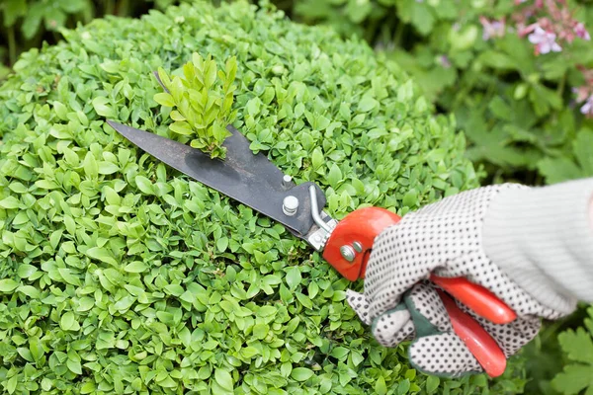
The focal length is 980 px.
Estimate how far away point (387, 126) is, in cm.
78.4
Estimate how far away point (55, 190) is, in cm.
72.1
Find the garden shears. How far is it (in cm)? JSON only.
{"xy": [320, 224], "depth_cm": 70.0}
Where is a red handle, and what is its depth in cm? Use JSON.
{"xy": [363, 241], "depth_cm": 67.8}
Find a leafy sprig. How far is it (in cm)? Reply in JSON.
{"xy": [201, 103], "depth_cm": 68.5}
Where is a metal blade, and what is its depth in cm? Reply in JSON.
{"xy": [233, 176], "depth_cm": 71.7}
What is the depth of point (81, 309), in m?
0.68
